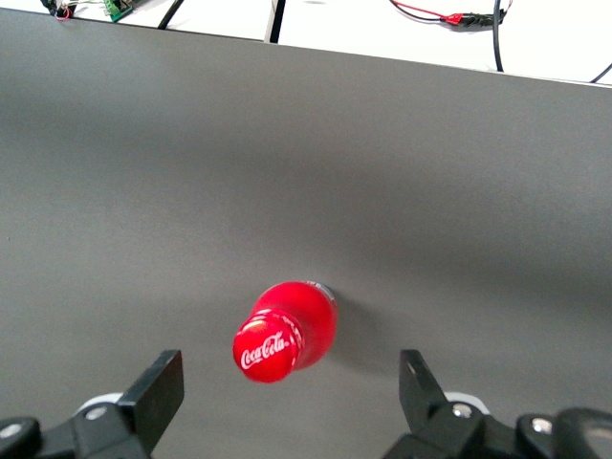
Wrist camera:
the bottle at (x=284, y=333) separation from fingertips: 1.4cm.
